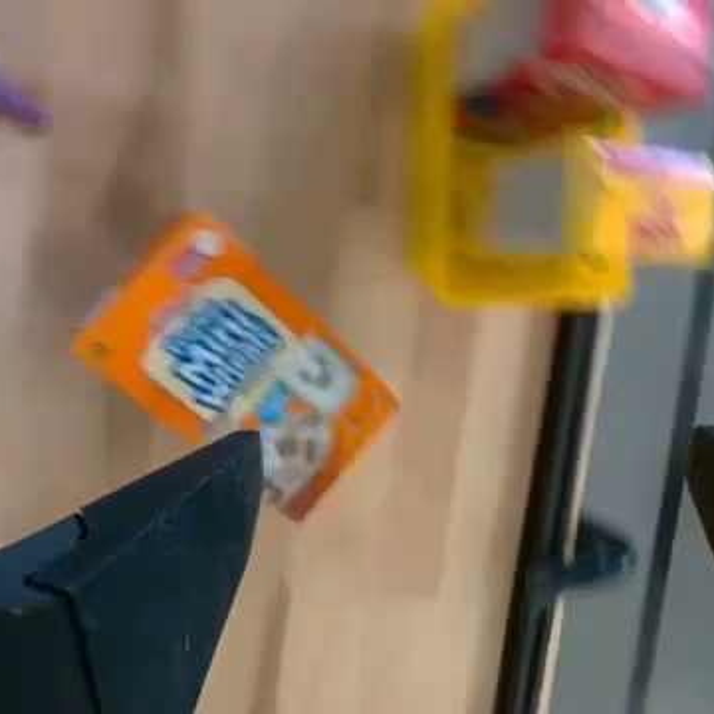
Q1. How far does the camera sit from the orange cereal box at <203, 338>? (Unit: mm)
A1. 255 millimeters

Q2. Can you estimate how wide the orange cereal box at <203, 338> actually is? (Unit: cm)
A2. 7.1 centimeters

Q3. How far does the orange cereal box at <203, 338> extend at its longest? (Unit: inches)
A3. 4.6 inches

